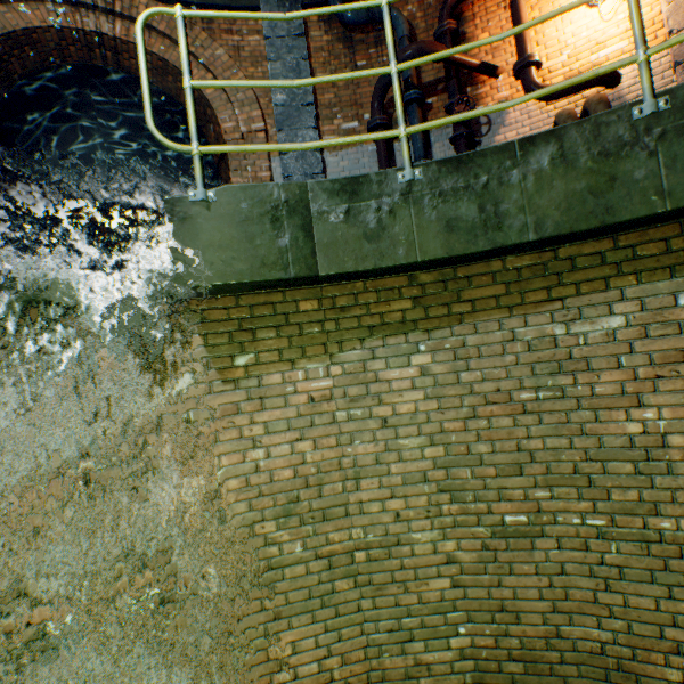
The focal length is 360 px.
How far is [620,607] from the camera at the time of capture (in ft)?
8.18

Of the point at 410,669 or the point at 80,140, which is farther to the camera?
the point at 80,140

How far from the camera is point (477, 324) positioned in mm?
2786

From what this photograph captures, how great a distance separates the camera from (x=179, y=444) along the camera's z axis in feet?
8.69

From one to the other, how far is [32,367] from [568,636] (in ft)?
13.5

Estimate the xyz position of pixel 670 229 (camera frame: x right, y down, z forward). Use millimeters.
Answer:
(2145, -731, 2321)

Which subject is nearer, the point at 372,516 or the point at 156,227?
the point at 372,516

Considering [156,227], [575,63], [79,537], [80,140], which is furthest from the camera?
[156,227]

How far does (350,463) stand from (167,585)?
1.50 metres

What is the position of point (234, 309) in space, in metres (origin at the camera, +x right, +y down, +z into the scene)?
(-0.82, -0.25, 2.83)

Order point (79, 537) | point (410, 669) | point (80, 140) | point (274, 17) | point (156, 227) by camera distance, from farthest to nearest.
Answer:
point (156, 227), point (80, 140), point (410, 669), point (274, 17), point (79, 537)

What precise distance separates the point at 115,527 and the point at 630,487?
3504 mm

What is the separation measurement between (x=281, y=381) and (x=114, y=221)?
13.8m

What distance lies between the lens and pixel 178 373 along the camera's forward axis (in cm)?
268

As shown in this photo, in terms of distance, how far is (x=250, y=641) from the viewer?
106 inches

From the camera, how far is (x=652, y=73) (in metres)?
4.65

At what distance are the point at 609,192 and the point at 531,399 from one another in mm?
1454

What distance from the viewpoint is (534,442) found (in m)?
2.68

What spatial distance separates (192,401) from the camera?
8.86ft

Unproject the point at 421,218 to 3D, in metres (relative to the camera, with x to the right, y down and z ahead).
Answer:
(0.56, -0.87, 2.56)

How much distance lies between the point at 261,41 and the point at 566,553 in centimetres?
809

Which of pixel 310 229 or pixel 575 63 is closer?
pixel 310 229

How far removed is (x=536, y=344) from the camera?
2.68m
